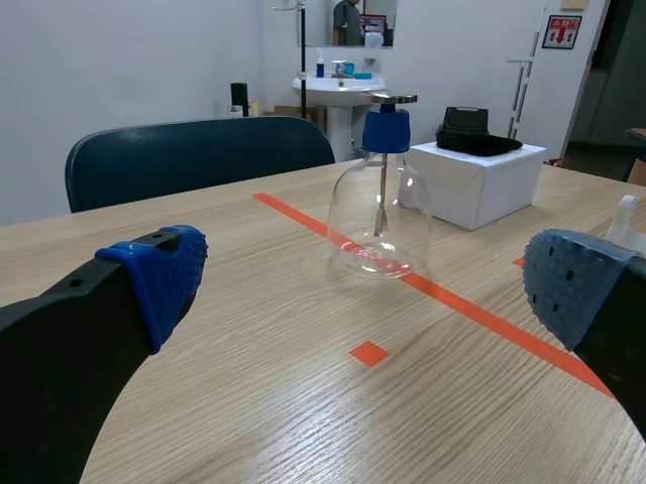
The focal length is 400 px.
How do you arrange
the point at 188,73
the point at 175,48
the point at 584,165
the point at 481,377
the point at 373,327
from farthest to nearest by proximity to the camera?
1. the point at 584,165
2. the point at 188,73
3. the point at 175,48
4. the point at 373,327
5. the point at 481,377

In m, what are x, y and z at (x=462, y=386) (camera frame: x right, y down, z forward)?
(0.084, 0.085, 0.245)

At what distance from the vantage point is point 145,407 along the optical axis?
0.726 feet

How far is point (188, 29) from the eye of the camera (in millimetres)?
1673

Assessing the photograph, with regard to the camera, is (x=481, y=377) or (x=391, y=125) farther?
(x=391, y=125)

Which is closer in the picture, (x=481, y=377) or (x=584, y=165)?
(x=481, y=377)

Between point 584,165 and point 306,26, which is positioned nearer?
point 306,26

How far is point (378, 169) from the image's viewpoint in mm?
336

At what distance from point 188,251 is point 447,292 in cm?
27.9

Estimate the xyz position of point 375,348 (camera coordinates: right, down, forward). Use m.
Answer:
(0.034, 0.069, 0.274)

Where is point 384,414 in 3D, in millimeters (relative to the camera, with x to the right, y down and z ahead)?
(32, 94, 223)

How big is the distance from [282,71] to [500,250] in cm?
246.7

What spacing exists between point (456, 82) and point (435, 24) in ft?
1.19

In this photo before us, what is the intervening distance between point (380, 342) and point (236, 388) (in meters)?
0.10

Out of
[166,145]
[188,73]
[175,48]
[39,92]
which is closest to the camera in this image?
[166,145]

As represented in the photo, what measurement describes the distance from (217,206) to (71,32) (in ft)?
3.49

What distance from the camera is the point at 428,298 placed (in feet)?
1.09

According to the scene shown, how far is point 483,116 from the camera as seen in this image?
2.36m

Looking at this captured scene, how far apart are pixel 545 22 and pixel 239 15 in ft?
5.73

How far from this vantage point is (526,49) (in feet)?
7.80

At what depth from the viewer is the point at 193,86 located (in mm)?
1759

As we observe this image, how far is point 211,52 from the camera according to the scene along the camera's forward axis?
187.7cm

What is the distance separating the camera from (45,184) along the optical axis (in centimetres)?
123.0
